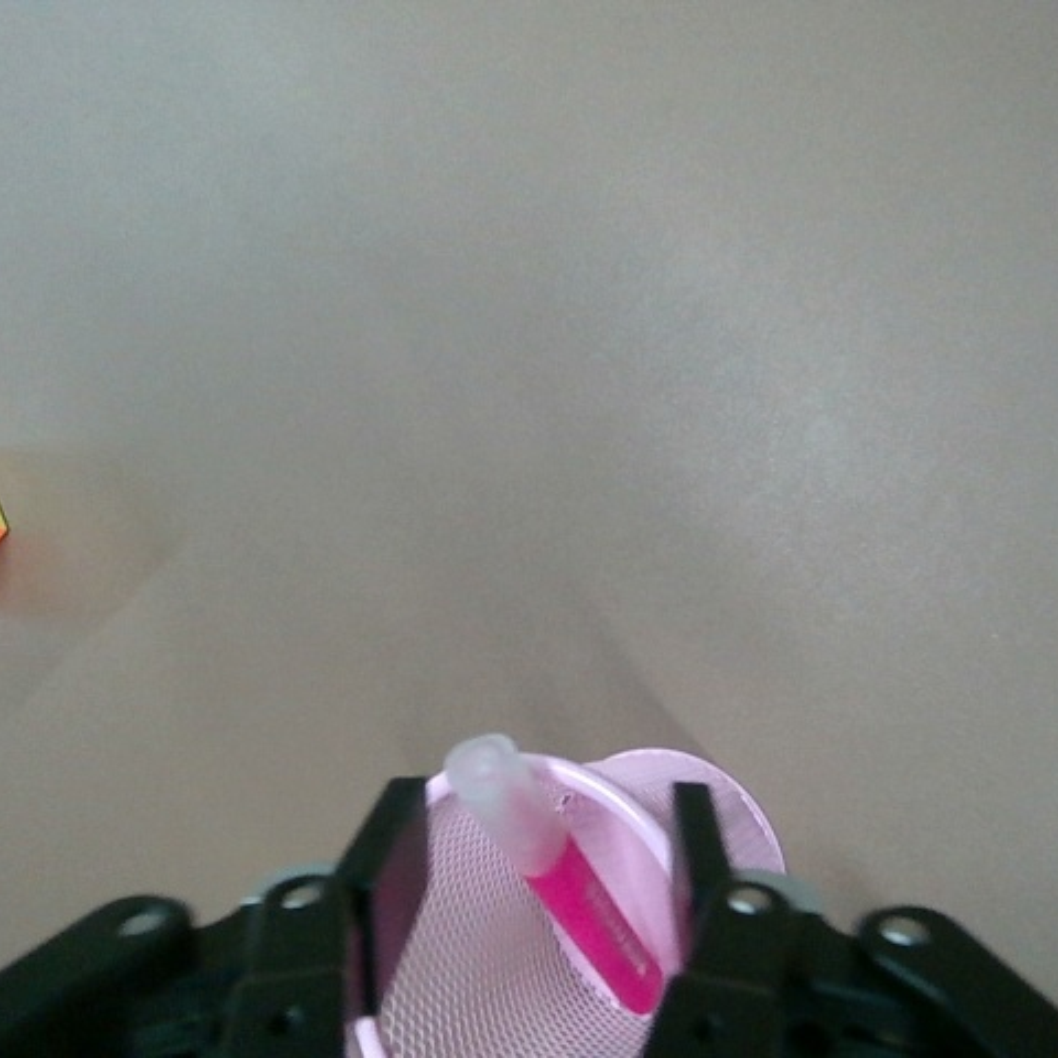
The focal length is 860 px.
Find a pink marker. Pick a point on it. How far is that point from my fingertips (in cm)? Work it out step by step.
Where the fingertips would meet: at (545, 861), depth ≈ 16.4 cm
Pink marker: at (492, 781), depth ≈ 17.4 cm
Ahead = object depth - fingertip depth = 17.4 - 16.4 = 1.0 cm
Right of the fingertips ≈ -1.1 cm
Down from the fingertips ≈ -1.3 cm
Straight-line distance = √(ahead² + right² + down²) = √(1.0² + (-1.1)² + (-1.3)²) = 2.0 cm
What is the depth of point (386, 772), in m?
0.310
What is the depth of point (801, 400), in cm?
27.5
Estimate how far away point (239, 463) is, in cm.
36.4
